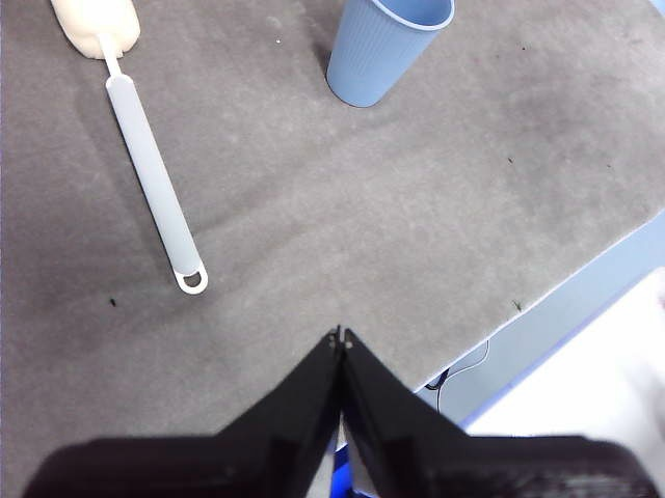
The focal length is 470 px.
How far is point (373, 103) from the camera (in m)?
0.434
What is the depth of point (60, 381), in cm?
26.7
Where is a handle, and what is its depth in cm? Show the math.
Position in the image: (151, 170)
Edge pixels: (114, 75), (197, 292)
Apparent span = sqrt((197 - 114)**2 + (292 - 75)**2) = 232 px
Actual span ~ 16.4 cm
Depth = focal length * actual span / apparent span = 470 * 16.4 / 232 = 33.2 cm
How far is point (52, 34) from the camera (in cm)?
35.7
